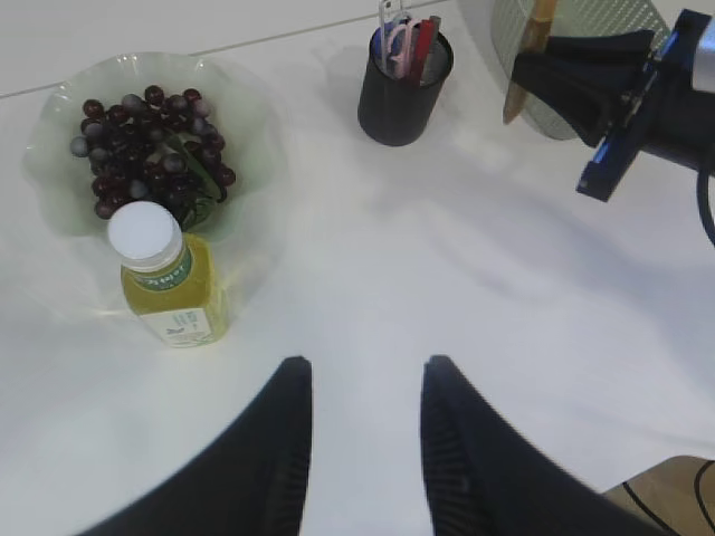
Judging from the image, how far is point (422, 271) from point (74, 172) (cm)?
34.8
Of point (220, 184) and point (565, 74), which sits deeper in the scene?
point (220, 184)
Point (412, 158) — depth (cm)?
61.1
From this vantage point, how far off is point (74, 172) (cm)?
51.8
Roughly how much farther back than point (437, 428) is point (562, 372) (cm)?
43.9
